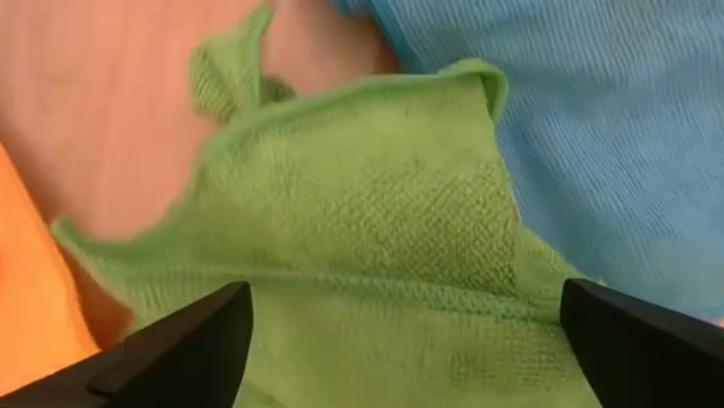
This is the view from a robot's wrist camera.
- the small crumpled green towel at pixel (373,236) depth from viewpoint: 11.6 centimetres
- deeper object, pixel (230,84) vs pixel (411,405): Pixel (230,84)
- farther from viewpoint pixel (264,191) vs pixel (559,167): Pixel (559,167)
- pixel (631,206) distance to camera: 17.0 centimetres
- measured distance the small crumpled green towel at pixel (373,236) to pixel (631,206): 11.2 centimetres
